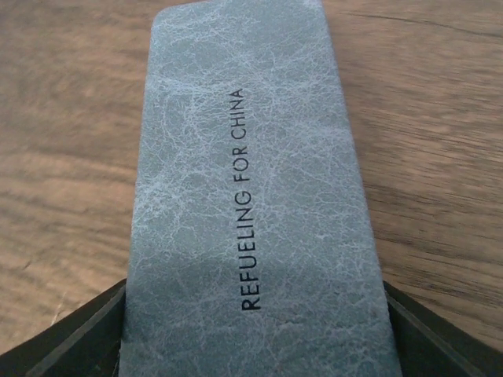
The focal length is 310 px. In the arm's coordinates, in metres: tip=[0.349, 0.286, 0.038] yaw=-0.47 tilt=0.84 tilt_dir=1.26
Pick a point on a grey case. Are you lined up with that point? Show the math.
Grey case: at (255, 280)
Spot straight below the gripper: (255, 299)
Error right in the picture ≈ 0.004 m
Error up in the picture ≈ 0.004 m
Picture right, in the arm's axes = (cos(yaw), sin(yaw)) = (cos(-0.47), sin(-0.47)) = (0.892, -0.453)
Picture up, in the arm's axes = (-sin(yaw), cos(yaw)) = (0.453, 0.892)
Move = error right · picture right + error up · picture up = 0.004 · (0.892, -0.453) + 0.004 · (0.453, 0.892) = (0.005, 0.002) m
Goal = tip + move = (0.349, 0.286) + (0.005, 0.002) = (0.354, 0.288) m
Length of the move = √(0.005² + 0.002²) = 0.005 m
Lined up (within 0.02 m)? 0.005 < 0.02, so yes
